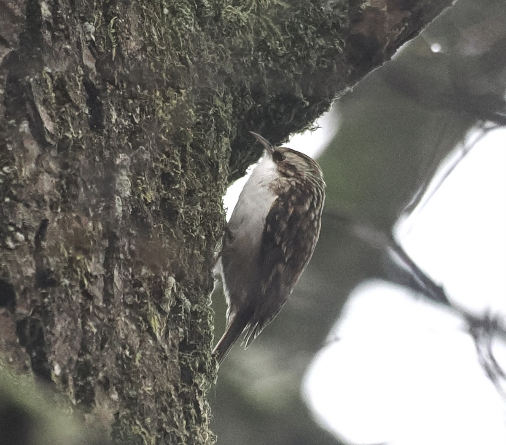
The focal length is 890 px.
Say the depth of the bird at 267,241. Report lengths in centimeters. Approx. 42.2 cm
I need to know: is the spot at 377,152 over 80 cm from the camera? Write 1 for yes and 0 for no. 0
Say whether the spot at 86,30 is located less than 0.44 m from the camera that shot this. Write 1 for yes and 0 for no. 1
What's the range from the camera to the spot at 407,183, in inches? Approx. 17.4 in
